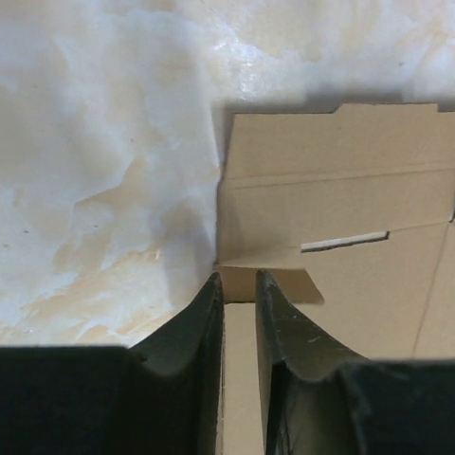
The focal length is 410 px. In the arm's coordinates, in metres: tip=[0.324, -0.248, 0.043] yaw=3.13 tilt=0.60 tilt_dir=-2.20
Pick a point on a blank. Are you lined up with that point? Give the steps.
Blank: at (364, 204)
Where the gripper would land if lowered vertically: (217, 250)
Error right in the image: about 0.072 m
Error up in the image: about 0.012 m
Image right, in the arm's axes = (cos(yaw), sin(yaw)) = (cos(3.13), sin(3.13)) = (-1.000, 0.012)
Image up, in the arm's axes = (-sin(yaw), cos(yaw)) = (-0.012, -1.000)
Move = error right * image right + error up * image up = 0.072 * (-1.000, 0.012) + 0.012 * (-0.012, -1.000) = (-0.072, -0.011) m
New position = tip + move = (0.324, -0.248) + (-0.072, -0.011) = (0.252, -0.259) m
Distance to move = sqrt((-0.072)^2 + (-0.011)^2) = 0.073 m
Lined up (within 0.02 m)? 0.073 >= 0.02, so no
